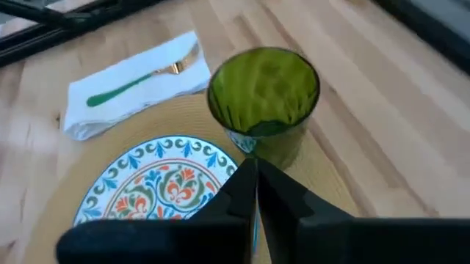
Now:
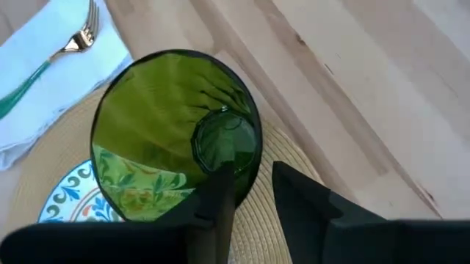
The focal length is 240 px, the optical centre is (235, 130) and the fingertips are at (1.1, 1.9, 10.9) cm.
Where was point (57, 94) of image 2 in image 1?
[149, 93]
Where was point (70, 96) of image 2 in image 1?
[158, 96]
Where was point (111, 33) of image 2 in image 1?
[202, 64]
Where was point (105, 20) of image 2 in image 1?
[200, 57]
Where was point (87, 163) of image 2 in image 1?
[156, 140]
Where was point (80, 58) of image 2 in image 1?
[173, 76]
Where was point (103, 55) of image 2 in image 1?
[191, 76]
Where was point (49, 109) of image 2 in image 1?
[138, 102]
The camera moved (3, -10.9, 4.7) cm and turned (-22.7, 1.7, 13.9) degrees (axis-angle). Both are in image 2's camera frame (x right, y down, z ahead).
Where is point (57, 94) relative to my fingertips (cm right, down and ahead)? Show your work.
Same point in image 1: (149, 93)
Lens distortion: small
Without the rotation = (149, 93) rotated by (22.7, -1.7, -13.9) degrees = (108, 11)
Shift in y = 11 − 94 = -83 px
Pixels from centre = 11 − 130 = -119 px
Depth = (focal length × move down − pixels from centre × move ahead) / shift = (240 × (-10.9) − (-119) × 4.7) / (-83) = (-2616 − (-559.3)) / (-83) = -2056.7 / (-83) = 24.8 cm
Right of the camera ≈ -18.7 cm
Down from the camera ≈ -3.9 cm
From the fingertips = (right, down, depth) − fingertips = (-18.7, -3.9, 24.8) − (1.1, 1.9, 10.9) = (-19.8, -5.8, 13.9) cm
Would the fingertips close on that exact spot? no
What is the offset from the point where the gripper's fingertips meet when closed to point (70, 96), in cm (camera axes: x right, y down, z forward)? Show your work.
Same point in image 1: (158, 96)
Lens distortion: small
Without the rotation = (158, 96) rotated by (22.7, -1.7, -13.9) degrees = (120, 12)
Shift in y = 12 − 96 = -84 px
Pixels from centre = 12 − 130 = -118 px
Depth = (focal length × move down − pixels from centre × move ahead) / shift = (240 × (-10.9) − (-118) × 4.7) / (-84) = (-2616 − (-554.6)) / (-84) = -2061.4 / (-84) = 24.5 cm
Right of the camera ≈ -17.1 cm
Down from the camera ≈ -3.6 cm
From the fingertips = (right, down, depth) − fingertips = (-17.1, -3.6, 24.5) − (1.1, 1.9, 10.9) = (-18.2, -5.5, 13.6) cm
Would the fingertips close on that exact spot? no
